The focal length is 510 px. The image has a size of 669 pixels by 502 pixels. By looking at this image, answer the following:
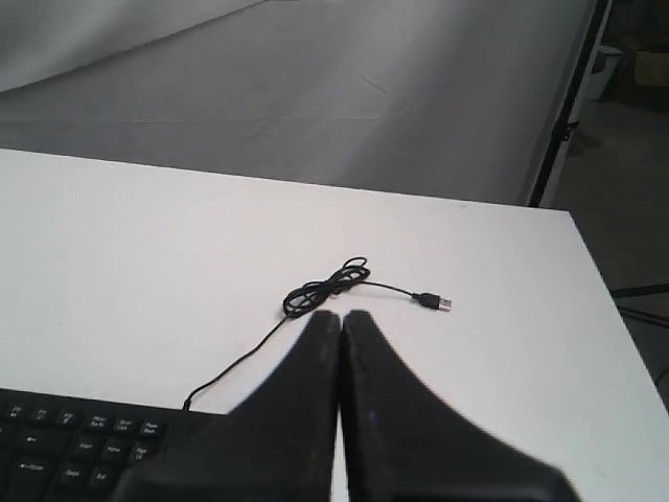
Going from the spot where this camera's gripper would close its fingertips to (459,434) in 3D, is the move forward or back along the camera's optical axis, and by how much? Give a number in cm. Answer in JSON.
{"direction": "back", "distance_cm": 5.4}

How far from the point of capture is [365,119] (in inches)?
48.18

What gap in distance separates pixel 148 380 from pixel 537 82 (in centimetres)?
106.6

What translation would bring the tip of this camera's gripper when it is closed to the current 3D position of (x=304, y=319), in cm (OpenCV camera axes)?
(-3.1, 5.7, 40.1)

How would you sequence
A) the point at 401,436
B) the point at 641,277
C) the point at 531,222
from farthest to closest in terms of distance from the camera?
the point at 641,277 > the point at 531,222 > the point at 401,436

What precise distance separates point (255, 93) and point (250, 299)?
2.530 feet

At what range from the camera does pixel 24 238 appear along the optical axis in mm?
587

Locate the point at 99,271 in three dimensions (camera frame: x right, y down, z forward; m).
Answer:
(-0.250, 0.044, 0.554)

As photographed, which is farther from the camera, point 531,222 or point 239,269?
point 531,222

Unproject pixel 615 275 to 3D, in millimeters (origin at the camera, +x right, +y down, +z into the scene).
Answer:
(1176, 190, 2177)

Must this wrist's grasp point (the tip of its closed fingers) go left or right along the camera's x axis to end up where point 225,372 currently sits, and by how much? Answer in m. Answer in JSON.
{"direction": "left", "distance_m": 0.098}

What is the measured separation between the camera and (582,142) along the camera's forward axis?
10.960ft

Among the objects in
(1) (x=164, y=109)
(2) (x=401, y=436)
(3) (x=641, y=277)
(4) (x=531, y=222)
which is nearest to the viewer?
(2) (x=401, y=436)

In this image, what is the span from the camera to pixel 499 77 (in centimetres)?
117.1

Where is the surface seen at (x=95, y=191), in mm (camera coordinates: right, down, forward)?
(-314, -50, 683)

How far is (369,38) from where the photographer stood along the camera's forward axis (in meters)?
1.128

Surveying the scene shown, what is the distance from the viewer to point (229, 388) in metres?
0.446

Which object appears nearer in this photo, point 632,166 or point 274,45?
point 274,45

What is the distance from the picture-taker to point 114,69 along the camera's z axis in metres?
1.171

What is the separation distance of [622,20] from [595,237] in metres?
2.878

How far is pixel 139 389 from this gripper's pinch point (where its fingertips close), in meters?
0.371

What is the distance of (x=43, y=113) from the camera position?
4.038 ft

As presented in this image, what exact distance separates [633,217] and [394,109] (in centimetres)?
195.4

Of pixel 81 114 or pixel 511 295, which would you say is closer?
pixel 511 295

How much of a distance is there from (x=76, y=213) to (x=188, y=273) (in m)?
0.185

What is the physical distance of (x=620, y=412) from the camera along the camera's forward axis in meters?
0.462
